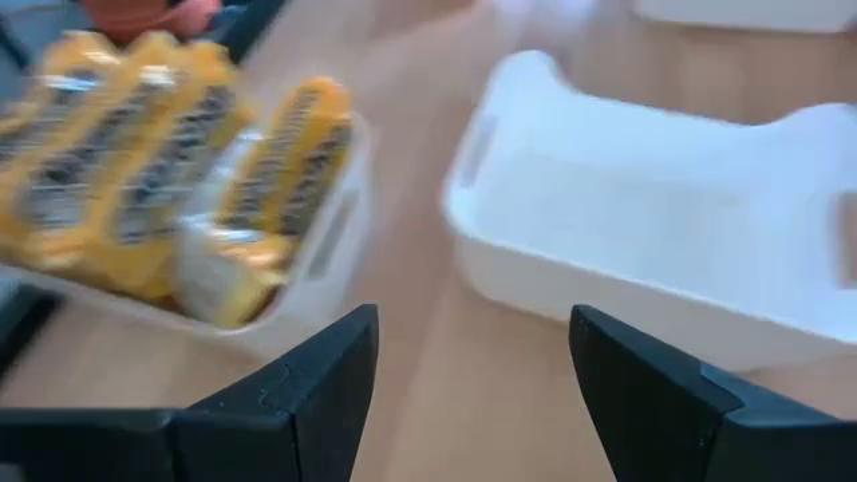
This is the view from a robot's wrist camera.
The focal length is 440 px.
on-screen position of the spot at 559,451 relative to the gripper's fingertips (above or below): below
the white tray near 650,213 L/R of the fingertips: right
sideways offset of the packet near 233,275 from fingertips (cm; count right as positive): -9.1
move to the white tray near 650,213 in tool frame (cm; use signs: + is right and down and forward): 13.5, 2.3, 18.3
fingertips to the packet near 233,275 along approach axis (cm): 6.4
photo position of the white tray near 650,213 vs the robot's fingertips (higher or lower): higher
